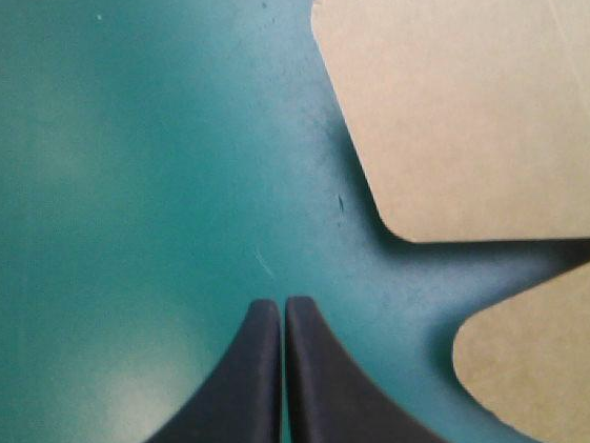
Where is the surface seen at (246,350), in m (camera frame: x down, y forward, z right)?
(0.023, 0.093, -0.009)

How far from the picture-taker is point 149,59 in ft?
1.02

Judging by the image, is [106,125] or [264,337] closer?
[264,337]

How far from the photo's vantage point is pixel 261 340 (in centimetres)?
9.6

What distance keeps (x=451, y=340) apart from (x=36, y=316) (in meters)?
0.22

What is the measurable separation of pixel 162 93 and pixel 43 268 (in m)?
0.12

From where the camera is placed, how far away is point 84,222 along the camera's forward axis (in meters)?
0.30

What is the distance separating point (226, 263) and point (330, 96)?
111mm

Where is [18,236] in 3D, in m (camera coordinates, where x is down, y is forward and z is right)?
(0.008, 0.299, -0.160)

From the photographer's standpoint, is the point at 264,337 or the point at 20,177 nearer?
the point at 264,337

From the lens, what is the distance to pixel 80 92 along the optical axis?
31.2 centimetres

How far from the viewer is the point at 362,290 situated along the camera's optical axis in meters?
0.27

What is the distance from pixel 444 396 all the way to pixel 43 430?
0.21 meters

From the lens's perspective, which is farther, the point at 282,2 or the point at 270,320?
the point at 282,2

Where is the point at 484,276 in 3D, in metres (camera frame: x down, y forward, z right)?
(0.027, 0.268, 0.095)

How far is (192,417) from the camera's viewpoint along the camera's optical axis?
0.07 m

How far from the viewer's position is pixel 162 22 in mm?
318

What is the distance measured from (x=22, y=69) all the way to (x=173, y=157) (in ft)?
0.39

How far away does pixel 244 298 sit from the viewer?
0.916ft

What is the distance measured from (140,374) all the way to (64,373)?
0.140 ft

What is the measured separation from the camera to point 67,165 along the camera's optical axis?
0.30 metres
